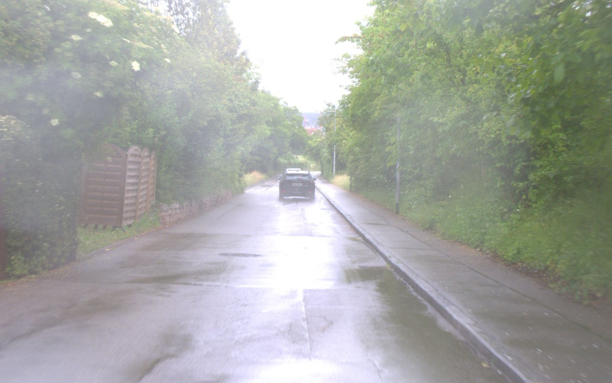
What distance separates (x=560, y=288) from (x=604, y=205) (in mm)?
3550

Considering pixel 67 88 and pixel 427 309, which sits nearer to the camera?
pixel 427 309

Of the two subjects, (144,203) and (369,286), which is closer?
(369,286)

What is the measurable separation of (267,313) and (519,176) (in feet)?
28.1

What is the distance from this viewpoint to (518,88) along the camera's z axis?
1652cm

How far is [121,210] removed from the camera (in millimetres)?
24190

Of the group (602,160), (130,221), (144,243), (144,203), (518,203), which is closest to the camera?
(602,160)

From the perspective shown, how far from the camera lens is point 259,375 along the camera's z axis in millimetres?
8114

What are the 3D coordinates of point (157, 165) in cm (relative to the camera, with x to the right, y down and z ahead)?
(-376, -65, 2763)

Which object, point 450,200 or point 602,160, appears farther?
point 450,200

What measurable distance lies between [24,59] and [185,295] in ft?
13.5

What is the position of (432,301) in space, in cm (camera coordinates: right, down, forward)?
(153, 132, 1321)

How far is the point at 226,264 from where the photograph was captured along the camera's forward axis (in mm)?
17012

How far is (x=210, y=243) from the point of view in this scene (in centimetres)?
2164

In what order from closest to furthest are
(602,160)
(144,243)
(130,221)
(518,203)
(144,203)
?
(602,160) < (518,203) < (144,243) < (130,221) < (144,203)

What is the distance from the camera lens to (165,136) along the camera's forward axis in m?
28.6

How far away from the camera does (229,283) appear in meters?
14.7

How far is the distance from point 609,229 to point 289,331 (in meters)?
5.50

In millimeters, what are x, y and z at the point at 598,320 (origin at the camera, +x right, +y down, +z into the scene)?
(2815, 1233, 10555)

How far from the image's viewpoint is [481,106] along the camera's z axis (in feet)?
62.4

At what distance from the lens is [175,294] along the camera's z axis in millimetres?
13236

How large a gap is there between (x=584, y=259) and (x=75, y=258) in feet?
25.5

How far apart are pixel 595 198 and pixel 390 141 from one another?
2391cm
